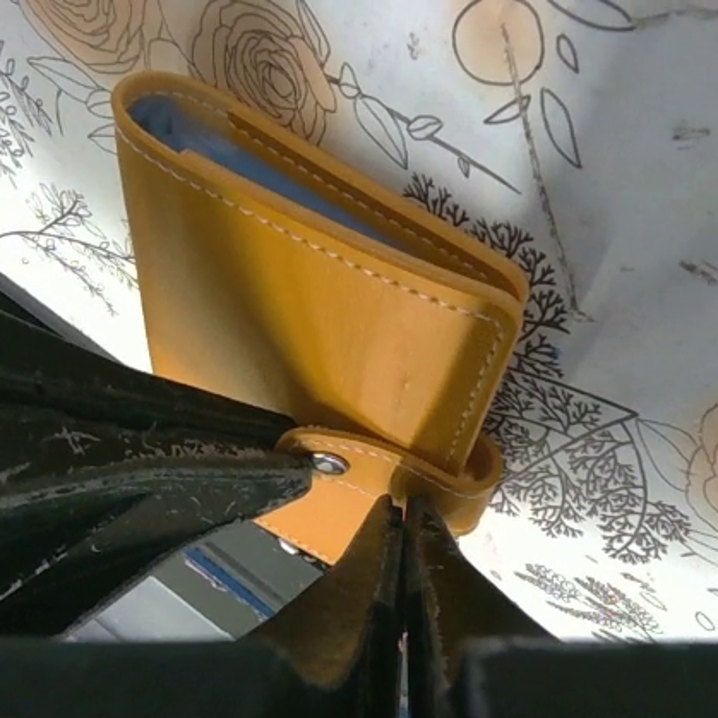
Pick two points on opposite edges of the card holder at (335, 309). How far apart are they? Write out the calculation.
Real size ≈ 7.8 cm
Edges: (134, 245), (501, 460)
Size in the image = √((501 − 134)² + (460 − 245)²) = 425 px
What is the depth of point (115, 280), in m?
0.184
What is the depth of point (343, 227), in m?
0.111
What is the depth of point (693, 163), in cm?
8.8
